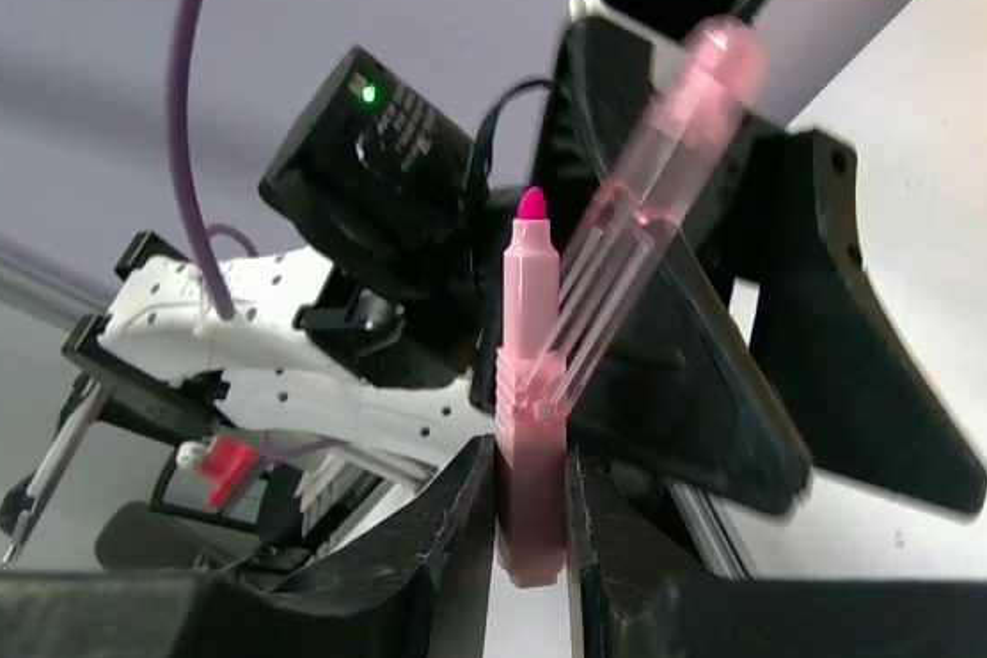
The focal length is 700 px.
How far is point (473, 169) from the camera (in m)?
0.24
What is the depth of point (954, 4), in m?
0.57
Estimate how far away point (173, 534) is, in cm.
246.0
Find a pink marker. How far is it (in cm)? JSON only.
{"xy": [533, 446], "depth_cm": 13.7}
